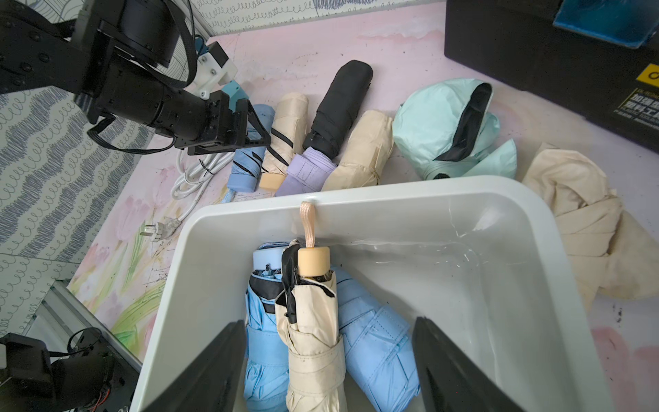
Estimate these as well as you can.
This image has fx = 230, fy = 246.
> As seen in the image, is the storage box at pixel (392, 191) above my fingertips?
yes
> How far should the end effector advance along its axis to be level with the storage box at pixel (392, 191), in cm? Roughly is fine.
9
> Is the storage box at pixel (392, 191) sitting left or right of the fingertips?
right
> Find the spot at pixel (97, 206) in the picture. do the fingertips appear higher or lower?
lower
